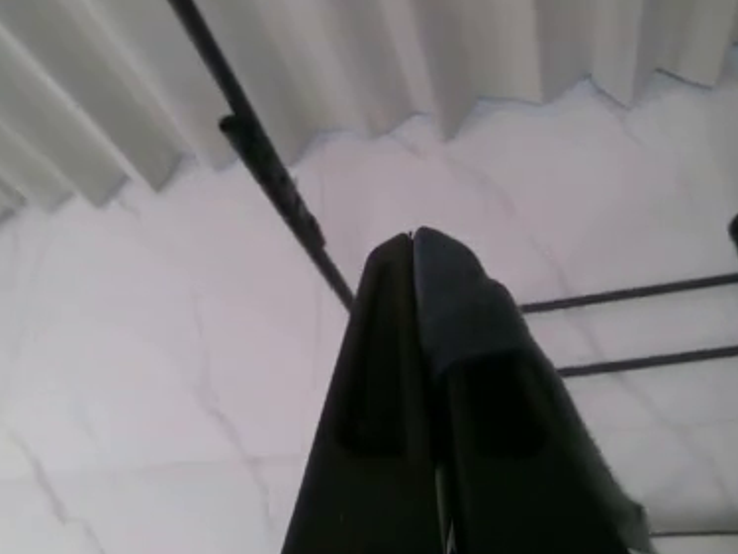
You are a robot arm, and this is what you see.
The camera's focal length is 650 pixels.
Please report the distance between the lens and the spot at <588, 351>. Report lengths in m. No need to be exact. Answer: 1.21 m
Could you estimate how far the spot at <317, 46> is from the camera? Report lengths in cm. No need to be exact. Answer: 137 cm
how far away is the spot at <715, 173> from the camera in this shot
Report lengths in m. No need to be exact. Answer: 1.32 m
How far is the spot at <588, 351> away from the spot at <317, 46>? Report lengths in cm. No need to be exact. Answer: 84 cm
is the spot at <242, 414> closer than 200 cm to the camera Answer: Yep
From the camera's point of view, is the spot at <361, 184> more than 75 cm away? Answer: Yep
